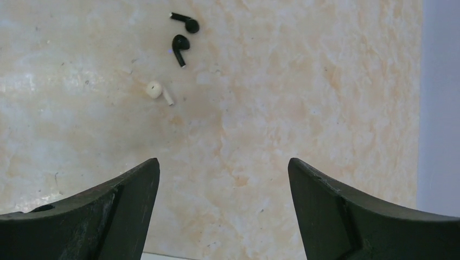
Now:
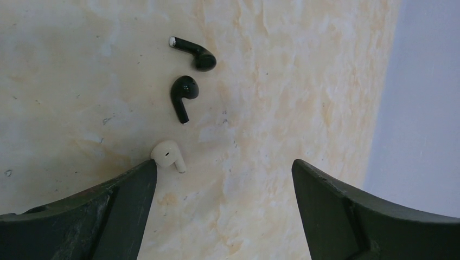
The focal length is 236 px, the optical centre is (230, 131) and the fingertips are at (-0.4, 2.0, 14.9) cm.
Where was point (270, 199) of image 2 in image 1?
[275, 147]
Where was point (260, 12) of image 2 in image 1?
out of view
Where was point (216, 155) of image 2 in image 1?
[213, 95]
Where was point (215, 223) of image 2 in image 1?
[218, 151]
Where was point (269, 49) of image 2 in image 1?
[251, 20]
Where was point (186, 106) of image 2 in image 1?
[183, 56]
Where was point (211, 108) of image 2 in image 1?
[205, 60]
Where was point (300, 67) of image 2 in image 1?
[288, 34]
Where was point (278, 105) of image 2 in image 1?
[269, 64]
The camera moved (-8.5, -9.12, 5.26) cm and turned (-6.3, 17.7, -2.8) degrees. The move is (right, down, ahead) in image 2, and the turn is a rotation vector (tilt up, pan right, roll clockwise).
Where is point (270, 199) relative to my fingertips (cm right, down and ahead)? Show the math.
Match in image 1: (275, 147)
Lens distortion: small
Without the rotation = (275, 147) rotated by (6.3, -17.7, 2.8) degrees = (201, 121)
Parallax in y = 121 - 199 = -78 px
Pixels from centre = 121 - 131 = -10 px
Depth = (focal length * move down - pixels from centre * move ahead) / parallax = (236 * (-9.12) - (-10) * 5.26) / (-78) = (-2152.32 - (-52.6)) / (-78) = -2099.72 / (-78) = 26.9 cm
Right of the camera = (x - centre x) * depth / focal length = (270 - 230) * 26.9 / 236 = 4.6 cm
Down from the camera = (y - centre y) * depth / focal length = (199 - 131) * 26.9 / 236 = 7.8 cm
From the fingertips = (right, down, depth) - fingertips = (4.6, 7.8, 26.9) - (-0.4, 2.0, 14.9) = (5.0, 5.8, 12.0) cm
Between the fingers? no
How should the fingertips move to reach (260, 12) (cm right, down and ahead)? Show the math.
Match in image 1: out of view, so can't triangulate
Depth by eye ≈ 18.7 cm
Right of the camera = (x - centre x) * depth / focal length = (260 - 230) * 18.7 / 236 = 2.4 cm
Down from the camera = (y - centre y) * depth / focal length = (12 - 131) * 18.7 / 236 = -9.4 cm
From the fingertips = (right, down, depth) - fingertips = (2.4, -9.4, 18.7) - (-0.4, 2.0, 14.9) = (2.8, -11.4, 3.8) cm
Between the fingers? no
